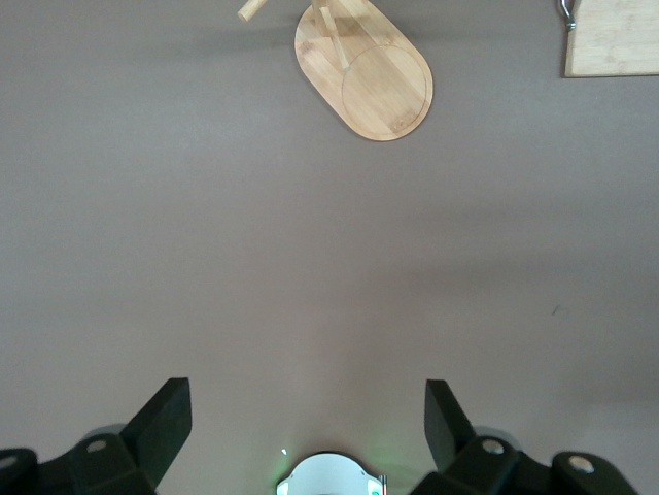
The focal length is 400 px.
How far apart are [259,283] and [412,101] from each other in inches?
14.04

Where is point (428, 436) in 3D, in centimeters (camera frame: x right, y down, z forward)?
(3.4, 6.6, 14.3)

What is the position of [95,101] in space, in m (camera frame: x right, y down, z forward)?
(-0.350, -0.221, 0.583)

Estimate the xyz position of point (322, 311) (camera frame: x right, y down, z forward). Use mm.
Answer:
(-16, 97, 648)

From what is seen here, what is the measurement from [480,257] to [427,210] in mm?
112

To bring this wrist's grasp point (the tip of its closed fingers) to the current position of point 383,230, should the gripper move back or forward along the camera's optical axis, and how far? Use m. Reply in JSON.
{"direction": "forward", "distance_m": 0.451}

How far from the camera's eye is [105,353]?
674 millimetres

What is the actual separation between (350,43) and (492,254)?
0.374 metres

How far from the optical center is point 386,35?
546 millimetres

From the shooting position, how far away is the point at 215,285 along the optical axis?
64.2cm

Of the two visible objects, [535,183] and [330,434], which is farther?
[330,434]

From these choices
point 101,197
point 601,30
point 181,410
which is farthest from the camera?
point 101,197

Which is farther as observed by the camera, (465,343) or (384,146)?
(465,343)

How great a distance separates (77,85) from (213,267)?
0.330 metres

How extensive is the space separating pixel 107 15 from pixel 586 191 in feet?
2.425

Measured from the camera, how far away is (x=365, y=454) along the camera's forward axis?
27.82 inches

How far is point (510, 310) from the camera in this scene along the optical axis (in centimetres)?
64.0

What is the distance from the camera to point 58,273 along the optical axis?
64.4cm

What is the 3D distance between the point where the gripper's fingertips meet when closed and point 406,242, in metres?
0.477

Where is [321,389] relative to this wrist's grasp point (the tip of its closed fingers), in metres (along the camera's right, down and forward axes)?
(-0.008, 0.172, 0.515)

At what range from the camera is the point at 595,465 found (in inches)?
3.67

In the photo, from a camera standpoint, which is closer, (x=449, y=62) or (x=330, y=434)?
(x=449, y=62)

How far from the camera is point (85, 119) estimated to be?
0.589 m

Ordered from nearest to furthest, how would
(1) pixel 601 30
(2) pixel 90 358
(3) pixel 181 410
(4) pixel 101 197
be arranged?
(3) pixel 181 410 → (1) pixel 601 30 → (4) pixel 101 197 → (2) pixel 90 358

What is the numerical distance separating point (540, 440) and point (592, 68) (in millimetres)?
601

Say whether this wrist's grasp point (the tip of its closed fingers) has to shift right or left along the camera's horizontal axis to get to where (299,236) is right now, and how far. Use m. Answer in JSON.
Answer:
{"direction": "left", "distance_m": 0.042}

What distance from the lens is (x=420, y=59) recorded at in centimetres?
55.1
